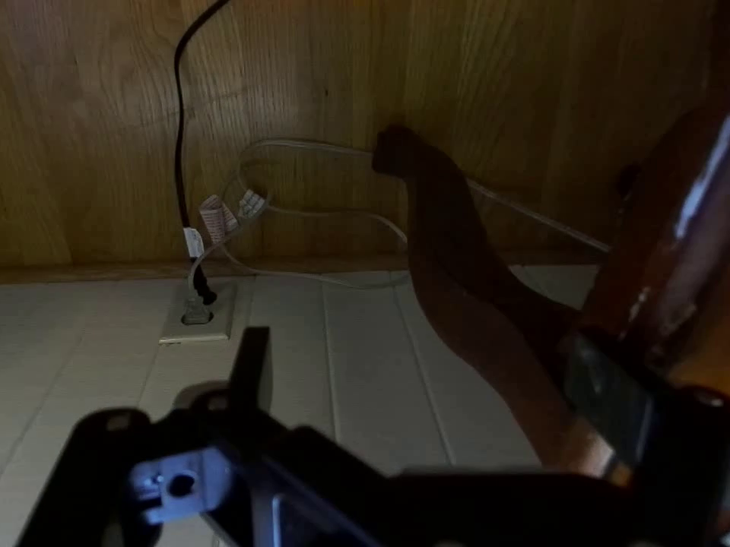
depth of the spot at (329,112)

about 58.7 cm

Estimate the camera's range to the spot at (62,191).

about 59.5 cm

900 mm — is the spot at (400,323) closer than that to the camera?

yes

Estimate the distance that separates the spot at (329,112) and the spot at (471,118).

about 15.2 cm

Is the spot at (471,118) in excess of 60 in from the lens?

no

